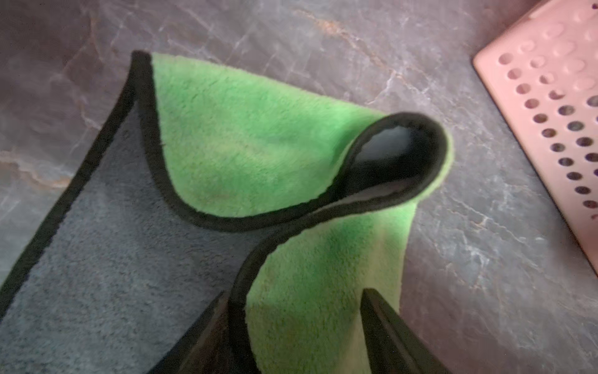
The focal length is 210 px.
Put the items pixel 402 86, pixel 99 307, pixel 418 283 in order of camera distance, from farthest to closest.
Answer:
pixel 402 86 > pixel 418 283 > pixel 99 307

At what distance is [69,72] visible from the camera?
104mm

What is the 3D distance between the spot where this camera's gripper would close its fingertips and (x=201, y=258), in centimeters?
5.3

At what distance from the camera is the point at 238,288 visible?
0.298 ft

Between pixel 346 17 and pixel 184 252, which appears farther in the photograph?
pixel 346 17

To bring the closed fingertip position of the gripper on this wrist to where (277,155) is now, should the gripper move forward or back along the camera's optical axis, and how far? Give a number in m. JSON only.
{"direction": "forward", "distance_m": 0.028}

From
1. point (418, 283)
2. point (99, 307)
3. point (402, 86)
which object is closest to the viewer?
point (99, 307)

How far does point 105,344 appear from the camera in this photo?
0.09 meters

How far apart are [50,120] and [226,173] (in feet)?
0.27

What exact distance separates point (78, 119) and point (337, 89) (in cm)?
14.9

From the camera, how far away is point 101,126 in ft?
0.34

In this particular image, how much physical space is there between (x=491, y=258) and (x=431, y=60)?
0.16 metres

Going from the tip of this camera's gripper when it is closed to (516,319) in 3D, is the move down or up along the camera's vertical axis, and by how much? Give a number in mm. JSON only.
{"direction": "down", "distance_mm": 52}

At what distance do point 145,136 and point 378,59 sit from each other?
6.67 inches

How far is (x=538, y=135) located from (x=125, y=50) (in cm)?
32.3

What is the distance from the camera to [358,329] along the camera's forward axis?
3.83 inches

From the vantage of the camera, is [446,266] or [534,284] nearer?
[446,266]

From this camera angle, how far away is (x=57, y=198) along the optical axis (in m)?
0.10

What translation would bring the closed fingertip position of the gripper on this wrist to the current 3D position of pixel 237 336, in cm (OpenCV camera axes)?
(-2.4, 0.7, -1.0)

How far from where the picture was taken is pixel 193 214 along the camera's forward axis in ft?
0.34

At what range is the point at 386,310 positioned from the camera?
3.11 inches

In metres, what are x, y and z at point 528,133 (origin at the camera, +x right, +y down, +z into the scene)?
(0.218, -0.044, 0.195)

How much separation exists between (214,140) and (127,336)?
9.4cm

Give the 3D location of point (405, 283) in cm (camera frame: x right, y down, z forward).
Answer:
(7.6, 6.4, 14.4)

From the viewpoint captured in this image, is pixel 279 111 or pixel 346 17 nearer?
pixel 279 111

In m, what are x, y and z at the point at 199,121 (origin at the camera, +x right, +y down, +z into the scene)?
(-0.051, -0.031, 0.112)

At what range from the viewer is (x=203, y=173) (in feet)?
0.36
